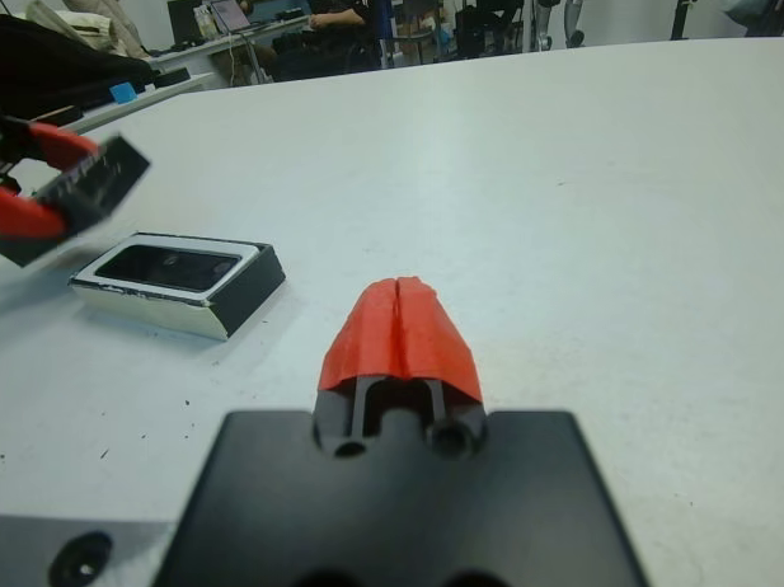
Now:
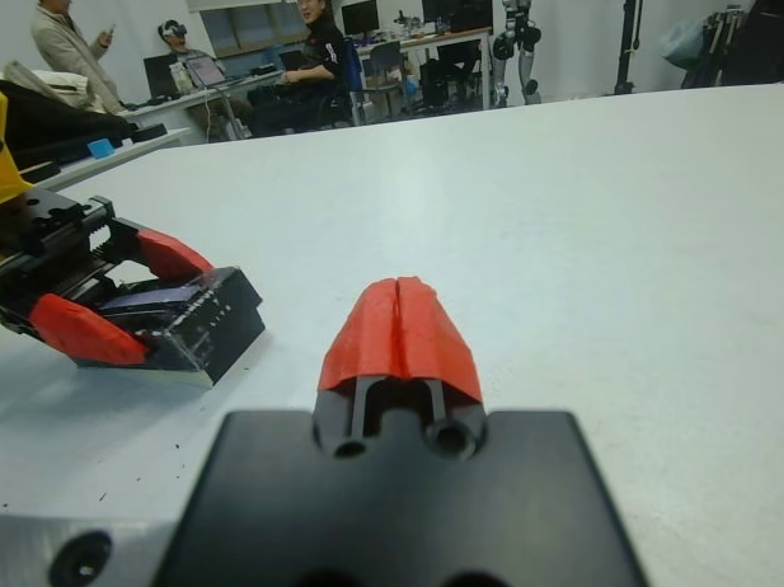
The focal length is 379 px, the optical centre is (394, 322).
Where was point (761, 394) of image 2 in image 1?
out of view
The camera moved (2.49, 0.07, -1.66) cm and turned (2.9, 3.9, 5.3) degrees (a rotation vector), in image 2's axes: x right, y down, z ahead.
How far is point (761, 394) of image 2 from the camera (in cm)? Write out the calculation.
Match in image 1: out of view, so can't triangulate
Estimated depth ≈ 12.9 cm
